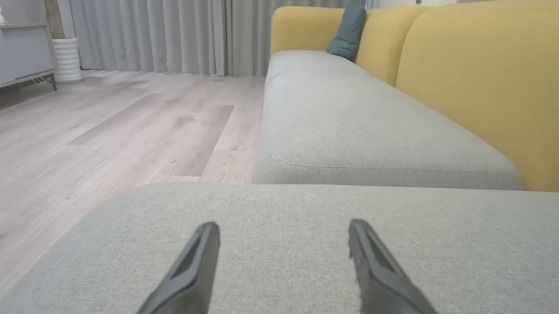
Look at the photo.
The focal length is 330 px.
Of point (211, 104) and point (70, 6), the one farther from the camera is point (70, 6).
In the depth comparison of point (152, 112) and point (80, 170), the closer one is point (80, 170).
Point (214, 115) appears at a camera distance of 2.21 meters.
Measured from the camera, point (511, 14) is 0.89 meters away.
Point (47, 96) lies at roughly 2.54 meters from the camera.
Going straight from point (80, 170) to point (152, 112) covers 0.95 meters.
